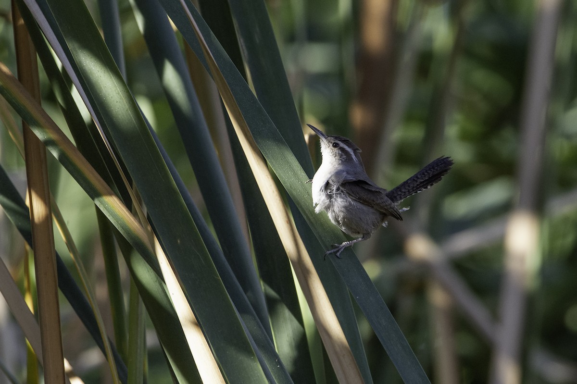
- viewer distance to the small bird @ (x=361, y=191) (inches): 21.1
